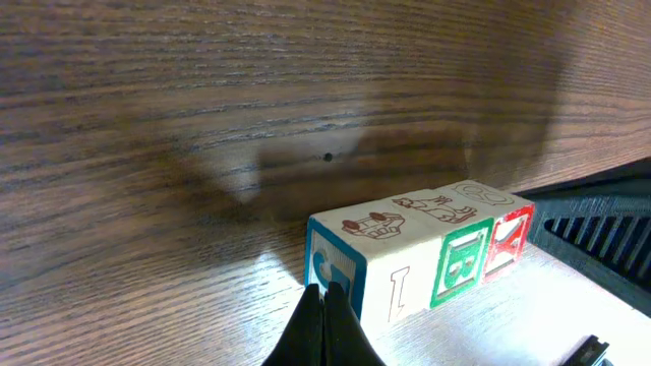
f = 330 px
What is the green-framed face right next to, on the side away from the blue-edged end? The red-framed face
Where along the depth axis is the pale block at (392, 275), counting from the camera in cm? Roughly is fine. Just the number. 9
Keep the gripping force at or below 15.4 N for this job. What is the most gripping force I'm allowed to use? The gripping force limit is 15.4 N.
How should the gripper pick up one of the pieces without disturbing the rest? Grip opposite sides gently, lift straight up
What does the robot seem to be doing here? Handling or lining up toy blocks
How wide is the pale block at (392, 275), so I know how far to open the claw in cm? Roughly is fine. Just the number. 4
